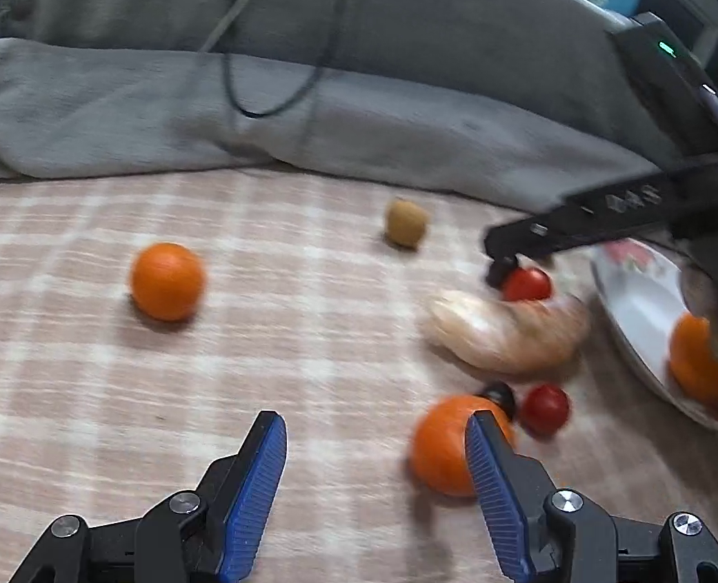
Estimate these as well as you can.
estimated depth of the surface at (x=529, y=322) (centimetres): 20.6
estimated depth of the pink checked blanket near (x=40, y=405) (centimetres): 13.4
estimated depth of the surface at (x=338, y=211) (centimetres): 27.4
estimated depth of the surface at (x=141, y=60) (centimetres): 24.0
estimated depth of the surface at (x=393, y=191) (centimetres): 30.8
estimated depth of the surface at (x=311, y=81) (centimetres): 26.5
